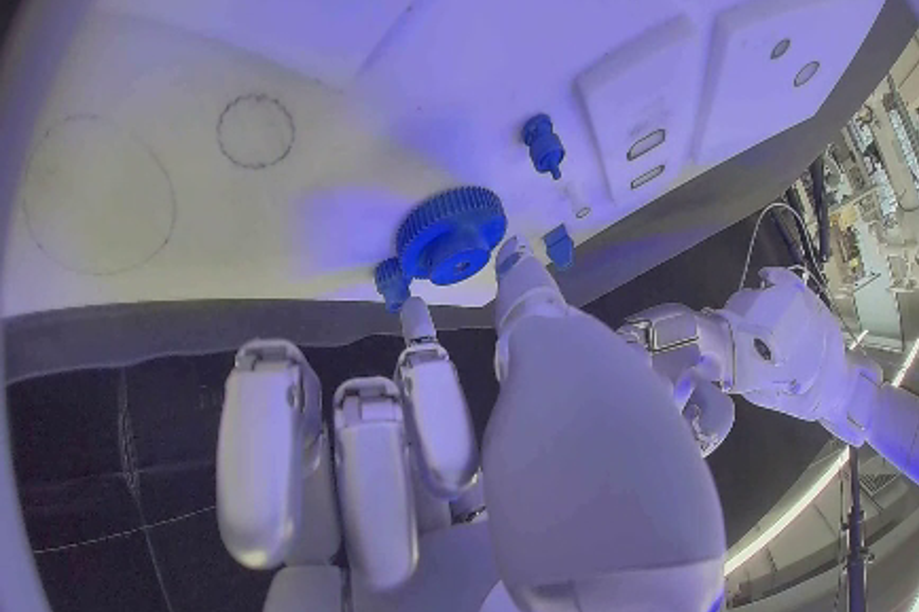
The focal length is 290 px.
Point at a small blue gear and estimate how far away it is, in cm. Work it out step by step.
Position in the image: (449, 236)
Edge pixels: (399, 254), (504, 219)
Apparent span = √((504 - 399)² + (254 - 219)²) = 111 px
True span ≈ 5.6 cm
Depth = focal length · true span / apparent span = 290 · 5.6 / 111 = 14.6 cm
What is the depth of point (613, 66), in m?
0.08
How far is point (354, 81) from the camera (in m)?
0.06
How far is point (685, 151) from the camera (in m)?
0.15
